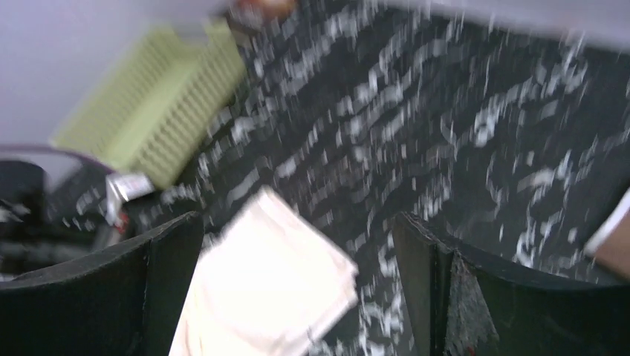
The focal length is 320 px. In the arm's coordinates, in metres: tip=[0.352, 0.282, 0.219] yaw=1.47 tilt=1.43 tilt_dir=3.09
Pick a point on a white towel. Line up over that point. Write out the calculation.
White towel: pixel (272, 293)
Spot straight below the gripper: (372, 302)
Error right in the picture ≈ -0.107 m
Error up in the picture ≈ 0.016 m
Picture right, in the arm's axes = (cos(yaw), sin(yaw)) = (cos(1.47), sin(1.47)) = (0.101, 0.995)
Picture up, in the arm's axes = (-sin(yaw), cos(yaw)) = (-0.995, 0.101)
Move = error right · picture right + error up · picture up = -0.107 · (0.101, 0.995) + 0.016 · (-0.995, 0.101) = (-0.027, -0.105) m
Target = tip + move = (0.352, 0.282) + (-0.027, -0.105) = (0.325, 0.177) m
Distance to move = √((-0.027)² + (-0.105)²) = 0.108 m
Lined up before the move (within 0.02 m)? 0.108 ≥ 0.02, so no
